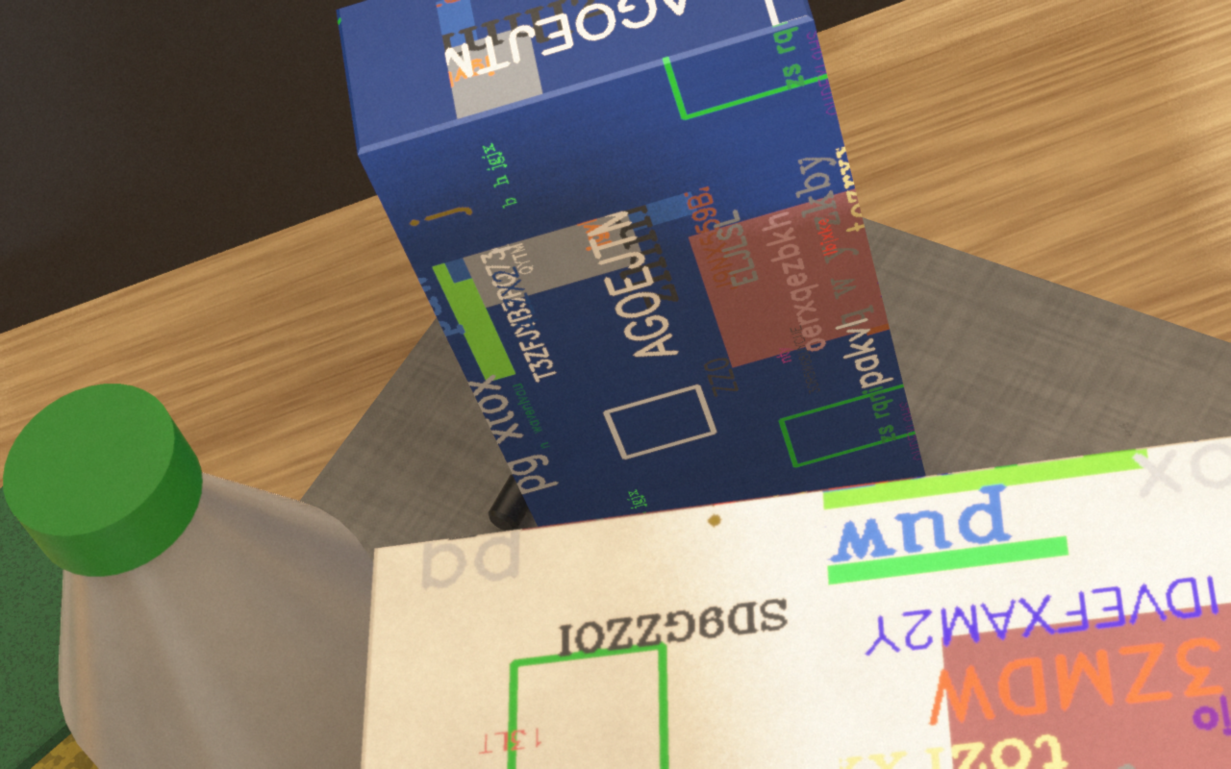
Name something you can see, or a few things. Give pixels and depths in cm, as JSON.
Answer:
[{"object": "box", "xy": [636, 243], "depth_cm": 50.2}]

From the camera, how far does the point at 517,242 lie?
49.6 centimetres

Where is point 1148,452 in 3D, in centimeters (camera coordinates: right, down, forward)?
(6.8, 0.9, 32.5)

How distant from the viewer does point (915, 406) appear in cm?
62.7

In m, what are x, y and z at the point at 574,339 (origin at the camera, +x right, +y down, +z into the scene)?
(-0.008, -0.009, 0.522)

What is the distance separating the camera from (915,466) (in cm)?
57.9

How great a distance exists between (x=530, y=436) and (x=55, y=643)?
146mm

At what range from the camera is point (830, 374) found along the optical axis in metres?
0.55

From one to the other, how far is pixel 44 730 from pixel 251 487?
173 millimetres

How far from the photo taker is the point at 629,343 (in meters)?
0.53

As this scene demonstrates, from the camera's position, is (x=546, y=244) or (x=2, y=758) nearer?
(x=546, y=244)

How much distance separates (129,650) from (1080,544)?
0.18m

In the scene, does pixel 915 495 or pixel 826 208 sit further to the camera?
pixel 826 208

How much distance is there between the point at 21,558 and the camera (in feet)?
2.08

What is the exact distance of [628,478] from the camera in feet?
1.85

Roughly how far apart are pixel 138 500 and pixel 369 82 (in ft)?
0.35

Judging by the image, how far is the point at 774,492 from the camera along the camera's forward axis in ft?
1.90

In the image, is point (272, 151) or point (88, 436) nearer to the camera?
point (88, 436)
